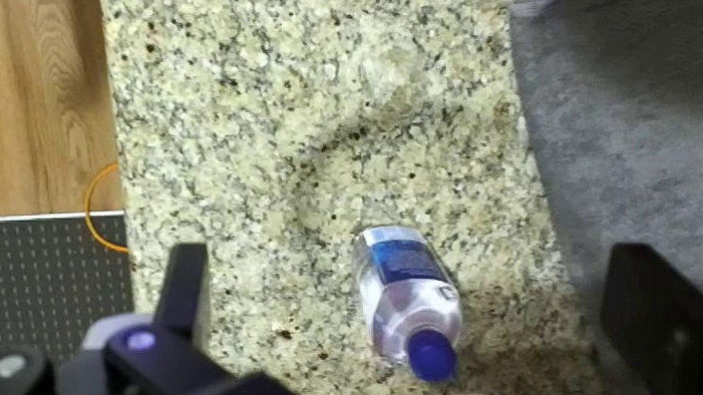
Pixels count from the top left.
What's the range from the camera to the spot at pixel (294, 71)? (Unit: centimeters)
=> Estimated at 60 centimeters.
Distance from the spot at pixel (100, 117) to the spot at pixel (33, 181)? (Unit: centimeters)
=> They're about 21 centimeters apart.
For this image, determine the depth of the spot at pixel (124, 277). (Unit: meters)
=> Around 1.58 meters.
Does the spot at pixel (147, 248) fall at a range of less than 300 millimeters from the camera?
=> No.
